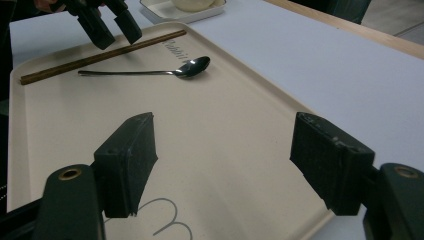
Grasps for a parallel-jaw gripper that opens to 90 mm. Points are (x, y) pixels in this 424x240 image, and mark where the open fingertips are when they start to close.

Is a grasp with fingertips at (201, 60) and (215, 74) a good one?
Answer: Yes

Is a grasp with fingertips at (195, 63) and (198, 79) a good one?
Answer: Yes

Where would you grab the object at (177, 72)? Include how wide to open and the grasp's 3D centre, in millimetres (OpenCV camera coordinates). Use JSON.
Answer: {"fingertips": [[180, 64], [212, 75]], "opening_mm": 53, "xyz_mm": [-22, -68, 296]}

